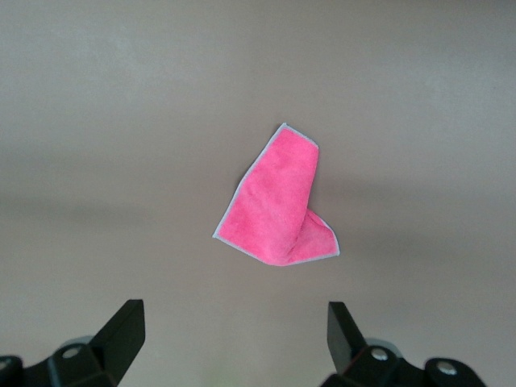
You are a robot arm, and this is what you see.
Left or right: where is the towel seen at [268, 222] relative to the jaws?
Right
Distance from the jaw tips to the towel along the approach axis? In cm, please.
35.3 cm
